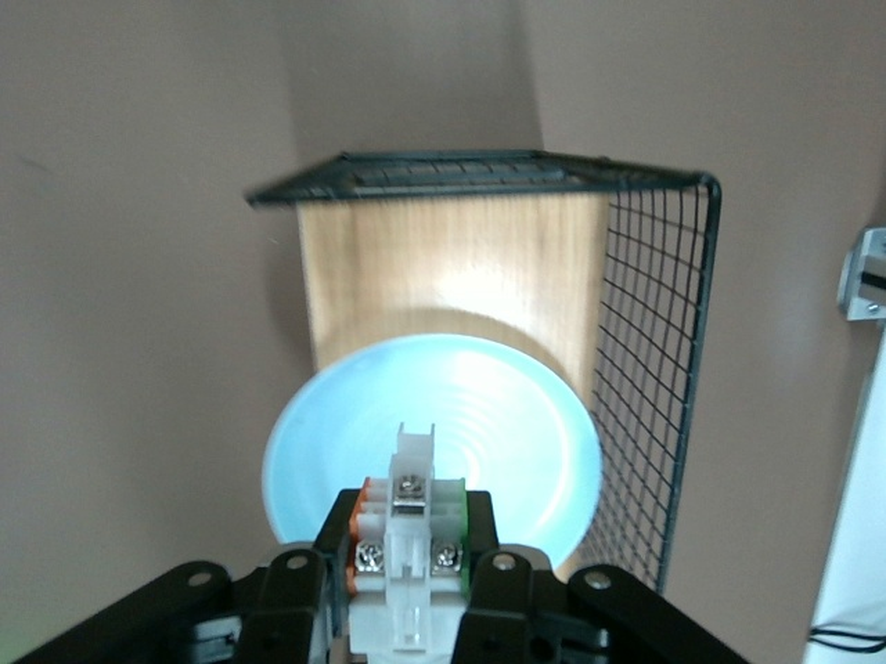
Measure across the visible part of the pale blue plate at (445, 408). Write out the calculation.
Real size ≈ 17.7 cm
Edges: (273, 429), (601, 459)
Size in the image = √((601 − 273)² + (459 − 429)²) = 329 px
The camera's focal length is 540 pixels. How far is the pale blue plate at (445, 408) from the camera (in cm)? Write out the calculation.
Depth = focal length × real size ÷ size in the image = 540 × 17.7 ÷ 329 = 29.1 cm
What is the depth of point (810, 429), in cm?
51.6
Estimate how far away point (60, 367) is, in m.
0.441
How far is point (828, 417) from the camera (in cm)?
51.3
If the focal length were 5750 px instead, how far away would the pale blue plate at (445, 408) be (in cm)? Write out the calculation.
Depth = focal length × real size ÷ size in the image = 5750 × 17.7 ÷ 329 = 309.3 cm
